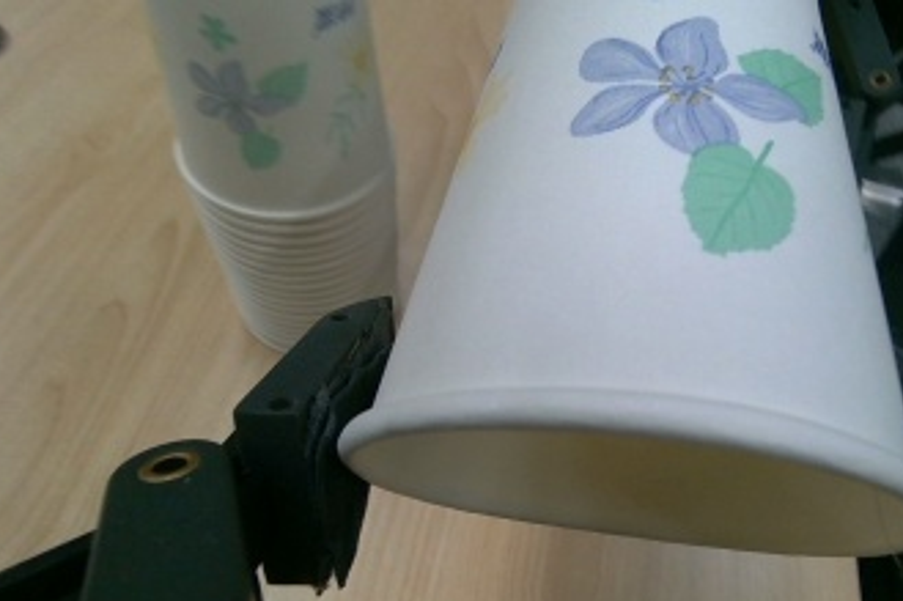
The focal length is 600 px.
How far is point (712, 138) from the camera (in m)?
0.068
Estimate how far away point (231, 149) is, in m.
0.171
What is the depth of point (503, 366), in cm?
6.0
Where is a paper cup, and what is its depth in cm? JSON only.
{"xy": [270, 61], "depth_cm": 15.3}
